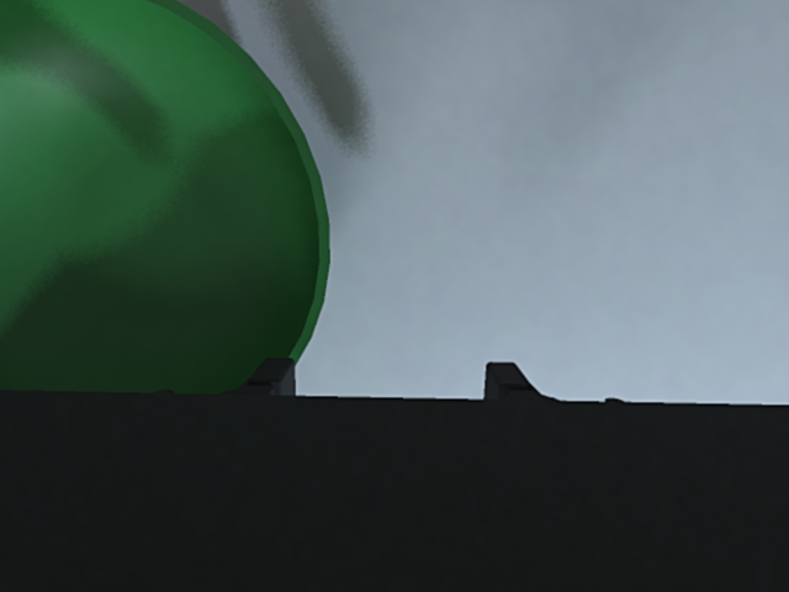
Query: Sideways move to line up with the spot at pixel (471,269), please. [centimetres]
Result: 3 cm right.
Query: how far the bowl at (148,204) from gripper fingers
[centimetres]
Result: Around 10 cm.
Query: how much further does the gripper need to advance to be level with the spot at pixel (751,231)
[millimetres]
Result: Around 41 mm.
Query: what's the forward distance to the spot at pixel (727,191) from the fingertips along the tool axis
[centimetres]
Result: Around 4 cm.
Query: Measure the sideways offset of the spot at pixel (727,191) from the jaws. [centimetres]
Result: 12 cm right.
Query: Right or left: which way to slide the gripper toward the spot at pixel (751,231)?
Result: Right.
